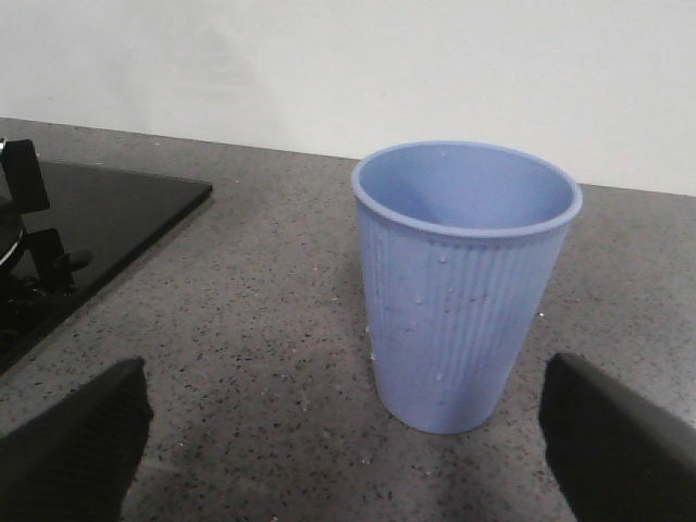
depth of the spot at (x=620, y=489)
~8.8 centimetres
Estimate how far from the lens the spot at (x=360, y=450) is.
~22.3 centimetres
Where along the depth axis is the spot at (x=418, y=495), counting from the camera?
~20.6 centimetres
From where this photo was taken, how far away is the spot at (x=357, y=471)?
~21.5 centimetres
